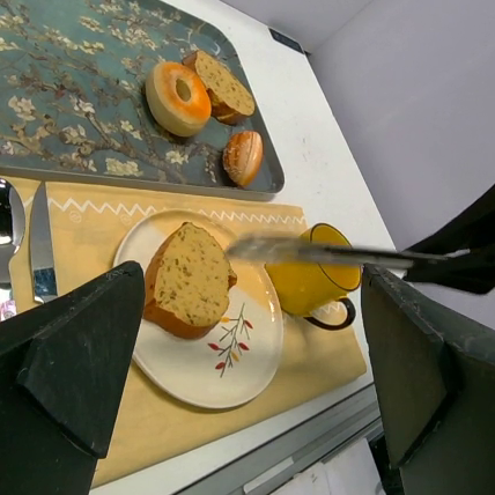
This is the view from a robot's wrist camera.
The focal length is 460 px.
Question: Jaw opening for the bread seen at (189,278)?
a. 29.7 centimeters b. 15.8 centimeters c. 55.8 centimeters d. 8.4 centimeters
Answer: d

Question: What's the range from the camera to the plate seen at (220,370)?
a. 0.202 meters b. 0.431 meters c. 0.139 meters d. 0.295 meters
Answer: b

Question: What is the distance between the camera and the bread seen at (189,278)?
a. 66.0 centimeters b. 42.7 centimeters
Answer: b

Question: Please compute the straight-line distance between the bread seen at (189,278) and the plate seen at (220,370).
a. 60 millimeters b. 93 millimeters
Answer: b

